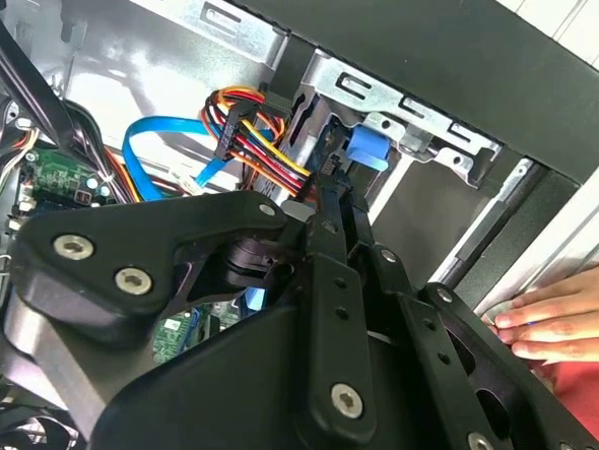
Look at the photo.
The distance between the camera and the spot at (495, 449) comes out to 6.5 centimeters.
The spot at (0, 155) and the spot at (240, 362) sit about 29.9 centimeters from each other.
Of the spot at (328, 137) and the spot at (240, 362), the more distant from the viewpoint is the spot at (328, 137).
